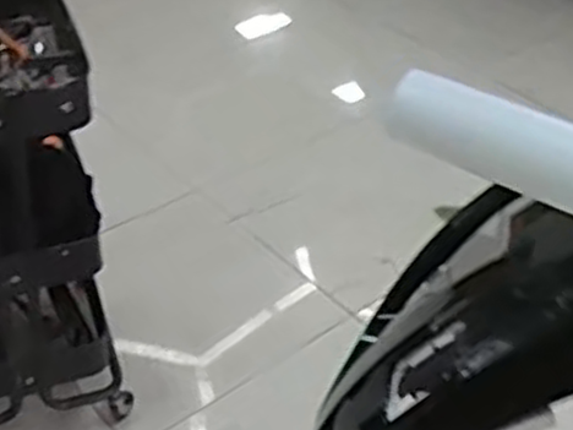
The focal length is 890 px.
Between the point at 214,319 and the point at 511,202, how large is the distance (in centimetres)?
147.0

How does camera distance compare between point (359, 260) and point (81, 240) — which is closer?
point (81, 240)

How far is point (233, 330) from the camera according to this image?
2.423m

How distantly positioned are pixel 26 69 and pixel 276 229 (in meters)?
1.041

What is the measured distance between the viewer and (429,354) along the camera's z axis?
87.4cm

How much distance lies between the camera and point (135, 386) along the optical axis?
1794 mm

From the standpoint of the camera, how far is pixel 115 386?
1.743 m

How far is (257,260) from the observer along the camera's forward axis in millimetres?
2384

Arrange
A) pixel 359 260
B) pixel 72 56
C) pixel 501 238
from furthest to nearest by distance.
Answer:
pixel 359 260 > pixel 72 56 > pixel 501 238

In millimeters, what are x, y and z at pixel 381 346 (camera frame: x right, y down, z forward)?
(103, 141, 976)

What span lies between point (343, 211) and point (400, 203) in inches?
6.22

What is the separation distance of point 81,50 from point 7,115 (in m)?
0.215

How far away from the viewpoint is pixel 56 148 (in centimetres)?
166.7

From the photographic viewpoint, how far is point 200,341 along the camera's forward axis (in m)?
2.416

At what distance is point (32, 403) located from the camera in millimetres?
1684

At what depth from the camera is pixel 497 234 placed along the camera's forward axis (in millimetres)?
1058

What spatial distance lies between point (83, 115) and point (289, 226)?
1.093 meters

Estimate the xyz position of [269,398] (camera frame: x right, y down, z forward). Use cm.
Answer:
(-3.3, 36.3, 179.1)

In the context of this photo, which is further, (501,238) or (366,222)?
(366,222)

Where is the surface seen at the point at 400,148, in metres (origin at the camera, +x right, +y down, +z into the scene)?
(0.292, -0.170, 2.270)

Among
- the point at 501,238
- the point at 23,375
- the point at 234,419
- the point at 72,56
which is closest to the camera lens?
the point at 501,238

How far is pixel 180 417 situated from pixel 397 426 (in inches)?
38.11
